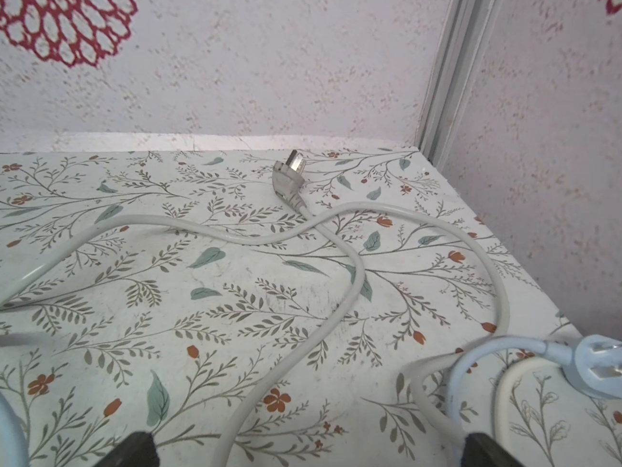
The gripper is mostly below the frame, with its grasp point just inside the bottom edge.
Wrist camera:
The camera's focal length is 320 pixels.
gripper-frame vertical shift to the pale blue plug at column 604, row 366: Down by 4.8 cm
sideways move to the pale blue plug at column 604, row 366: Right by 17.9 cm
